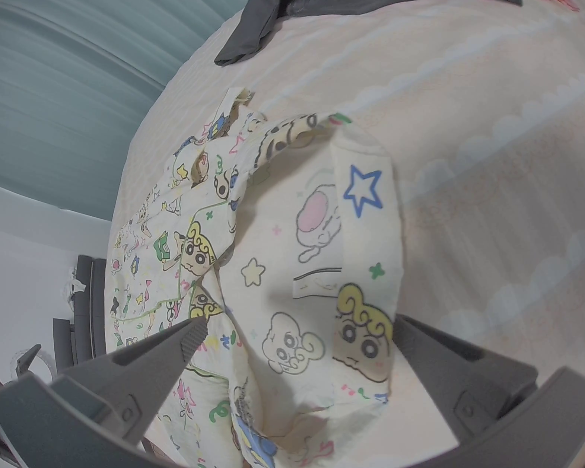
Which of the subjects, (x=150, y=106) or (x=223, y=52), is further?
(x=150, y=106)

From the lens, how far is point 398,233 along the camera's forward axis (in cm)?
9.1

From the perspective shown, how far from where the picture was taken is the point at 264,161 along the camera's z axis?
119 mm

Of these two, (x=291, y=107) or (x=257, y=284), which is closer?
(x=257, y=284)

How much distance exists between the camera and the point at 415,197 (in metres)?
0.09

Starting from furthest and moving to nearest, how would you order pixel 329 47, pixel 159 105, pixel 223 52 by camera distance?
pixel 159 105, pixel 223 52, pixel 329 47

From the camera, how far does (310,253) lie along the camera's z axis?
0.11 meters

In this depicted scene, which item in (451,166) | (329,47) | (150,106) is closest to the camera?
(451,166)

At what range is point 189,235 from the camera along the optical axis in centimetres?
16.6

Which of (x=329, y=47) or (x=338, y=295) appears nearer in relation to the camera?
(x=338, y=295)

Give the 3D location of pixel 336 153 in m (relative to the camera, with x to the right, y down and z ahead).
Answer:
(0.027, -0.049, 0.110)

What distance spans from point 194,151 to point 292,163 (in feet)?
0.48

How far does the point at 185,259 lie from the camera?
0.17m

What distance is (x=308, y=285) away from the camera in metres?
0.11

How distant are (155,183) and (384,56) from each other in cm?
42.9

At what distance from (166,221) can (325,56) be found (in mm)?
280

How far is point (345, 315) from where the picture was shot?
0.308 ft

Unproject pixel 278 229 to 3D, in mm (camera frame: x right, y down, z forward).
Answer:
(-9, -3, 127)

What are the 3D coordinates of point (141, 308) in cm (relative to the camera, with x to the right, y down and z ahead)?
(-24.5, 12.4, 25.4)

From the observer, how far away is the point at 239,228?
0.478 feet

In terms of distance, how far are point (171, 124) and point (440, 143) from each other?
0.56 meters

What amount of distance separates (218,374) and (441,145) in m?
0.23

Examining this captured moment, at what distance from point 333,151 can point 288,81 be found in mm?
132
